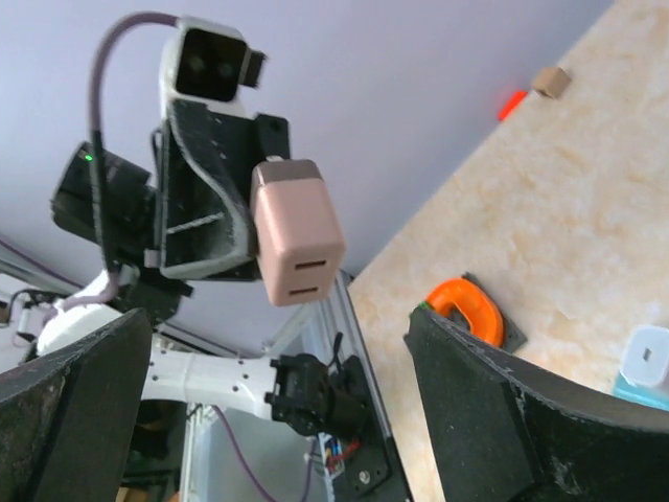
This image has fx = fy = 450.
- what's the real distance the spot at (113, 200) to the spot at (665, 25)
Round it.
- 63 centimeters
- distance from the spot at (576, 360) to the spot at (369, 460)? Round it.
- 28 centimeters
- What's the distance to the spot at (407, 110) from the camera position? Round it.
- 72 centimeters
- Compute the depth of the spot at (665, 25) in camera coordinates. Round it.
- 55 centimeters
